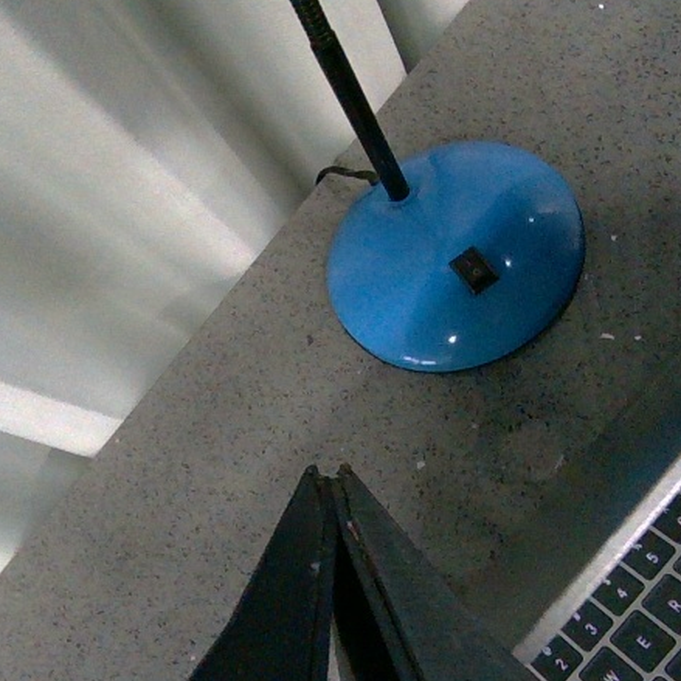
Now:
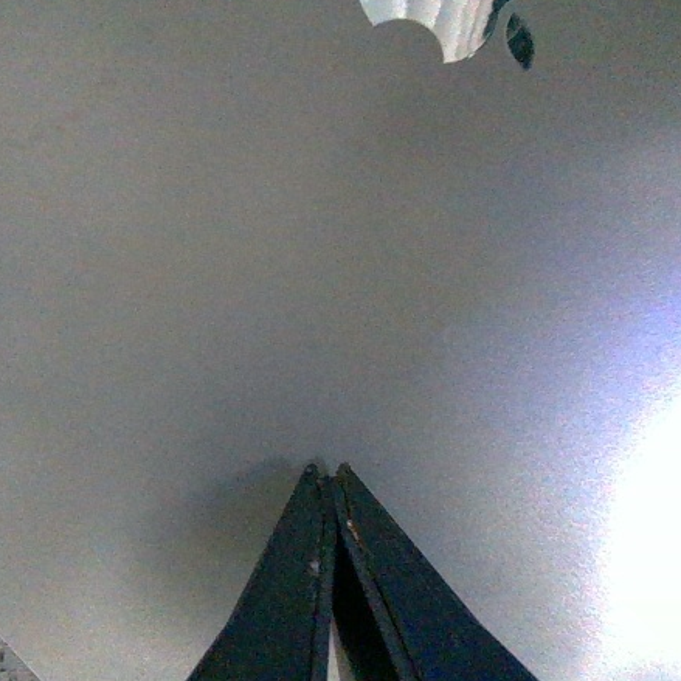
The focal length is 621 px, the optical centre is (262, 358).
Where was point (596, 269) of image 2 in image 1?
out of view
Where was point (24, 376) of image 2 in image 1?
out of view
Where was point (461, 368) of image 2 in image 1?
out of view
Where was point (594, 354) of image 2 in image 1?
out of view
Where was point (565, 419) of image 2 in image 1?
out of view
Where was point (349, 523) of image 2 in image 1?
on the gripper
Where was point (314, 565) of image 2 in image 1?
on the gripper
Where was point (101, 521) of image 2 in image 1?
out of view
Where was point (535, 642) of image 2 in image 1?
out of view
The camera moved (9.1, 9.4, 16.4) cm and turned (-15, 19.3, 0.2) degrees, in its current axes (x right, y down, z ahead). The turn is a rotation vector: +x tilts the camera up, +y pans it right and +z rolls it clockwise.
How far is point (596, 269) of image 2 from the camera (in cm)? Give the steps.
In image 1: out of view, so can't triangulate
Depth by eye ~ 10.1 cm
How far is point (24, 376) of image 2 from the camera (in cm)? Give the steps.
In image 1: out of view, so can't triangulate
Depth by eye ~ 11.9 cm
